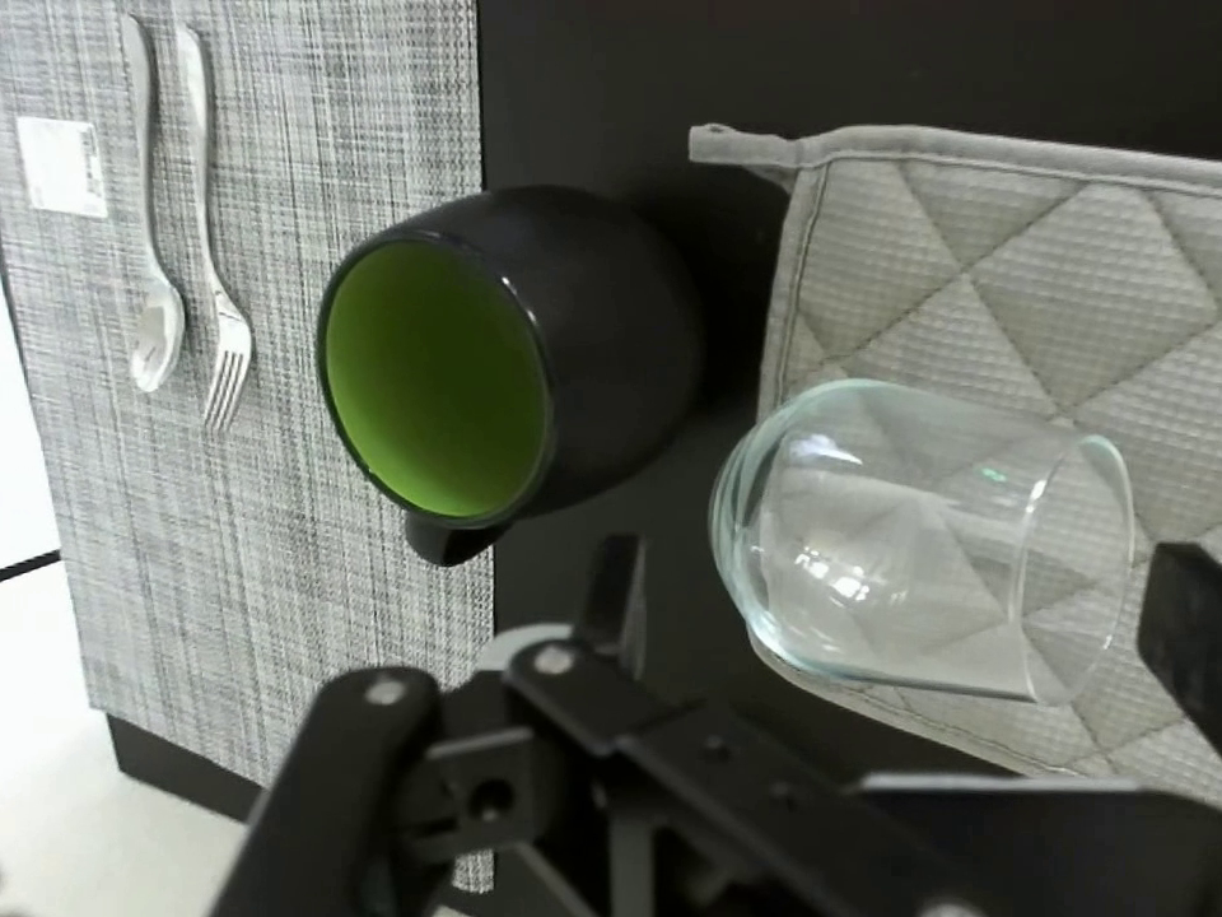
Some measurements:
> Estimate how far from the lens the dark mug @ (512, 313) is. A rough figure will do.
25 cm
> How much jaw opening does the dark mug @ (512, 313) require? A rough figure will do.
12 cm
